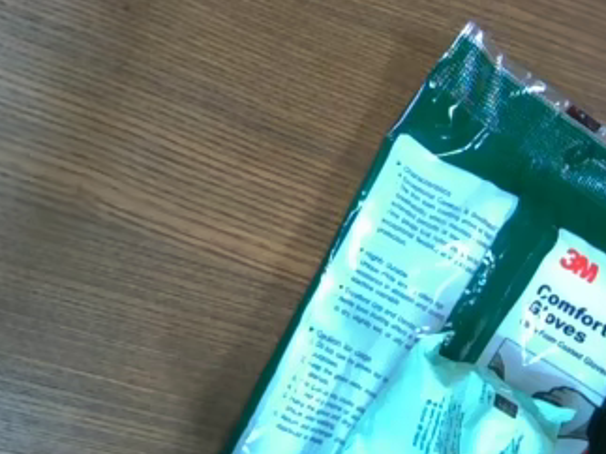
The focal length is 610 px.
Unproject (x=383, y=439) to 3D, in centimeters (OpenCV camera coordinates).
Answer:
(2.7, 7.2, 20.8)

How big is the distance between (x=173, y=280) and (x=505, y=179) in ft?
0.426

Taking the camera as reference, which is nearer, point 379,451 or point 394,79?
point 379,451

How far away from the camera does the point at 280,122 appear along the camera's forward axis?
0.229m

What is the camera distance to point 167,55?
0.221m

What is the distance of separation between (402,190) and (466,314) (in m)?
0.053

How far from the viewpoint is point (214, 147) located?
0.739ft

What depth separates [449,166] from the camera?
0.748 feet

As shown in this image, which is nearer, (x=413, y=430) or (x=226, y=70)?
(x=413, y=430)

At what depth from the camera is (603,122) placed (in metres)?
0.254

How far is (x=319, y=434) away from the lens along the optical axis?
0.220 metres

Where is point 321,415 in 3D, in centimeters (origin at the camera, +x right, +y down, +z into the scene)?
(0.6, 6.8, 22.0)

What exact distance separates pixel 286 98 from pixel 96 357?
0.392ft

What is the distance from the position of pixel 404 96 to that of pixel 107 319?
0.141m

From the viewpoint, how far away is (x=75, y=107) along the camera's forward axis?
0.216 meters

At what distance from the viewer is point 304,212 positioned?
0.233 meters

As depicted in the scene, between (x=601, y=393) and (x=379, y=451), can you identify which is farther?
(x=601, y=393)

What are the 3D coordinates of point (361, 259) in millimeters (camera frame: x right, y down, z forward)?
(21, 12, 222)

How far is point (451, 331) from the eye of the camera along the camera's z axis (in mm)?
232

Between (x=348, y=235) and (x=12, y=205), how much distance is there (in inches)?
4.79

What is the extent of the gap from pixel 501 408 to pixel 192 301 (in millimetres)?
115
